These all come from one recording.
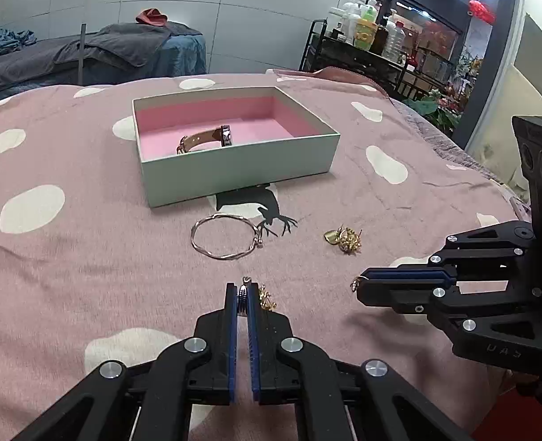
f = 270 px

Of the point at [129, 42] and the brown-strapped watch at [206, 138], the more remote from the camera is the point at [129, 42].
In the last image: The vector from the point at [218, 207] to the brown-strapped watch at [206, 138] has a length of four inches.
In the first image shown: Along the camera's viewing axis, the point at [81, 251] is six inches out.
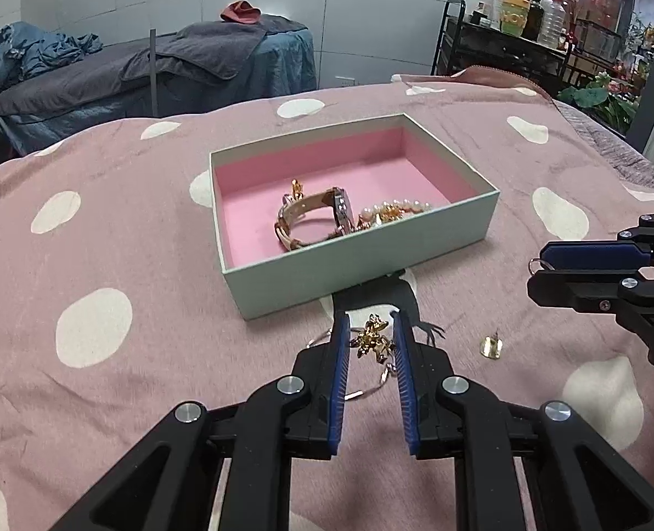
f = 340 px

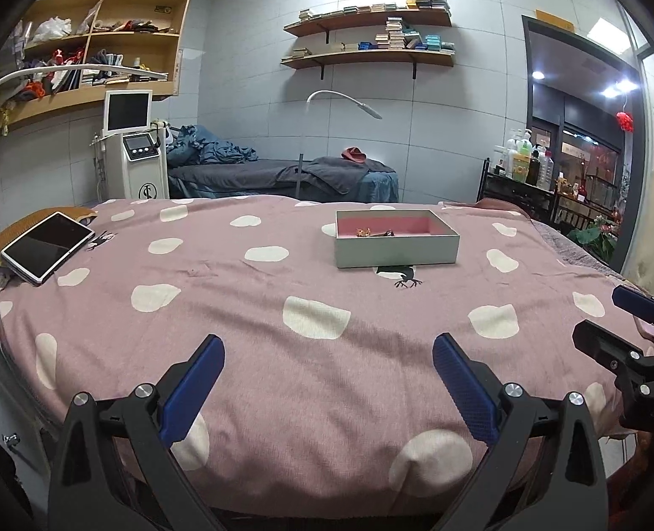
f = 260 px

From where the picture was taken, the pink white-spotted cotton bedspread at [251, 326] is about ten inches away.
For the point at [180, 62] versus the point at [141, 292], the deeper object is the point at [180, 62].
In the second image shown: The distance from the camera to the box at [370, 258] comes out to nine inches.
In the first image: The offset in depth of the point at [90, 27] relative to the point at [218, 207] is thirty-three inches.
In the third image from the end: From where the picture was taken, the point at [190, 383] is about three inches away.
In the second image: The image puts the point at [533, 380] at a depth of seven inches.
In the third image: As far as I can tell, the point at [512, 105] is forty inches from the camera.
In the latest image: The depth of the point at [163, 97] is fifty-one inches.
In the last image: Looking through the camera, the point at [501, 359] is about eight inches away.
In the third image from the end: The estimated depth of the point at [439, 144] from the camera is twenty-two inches.
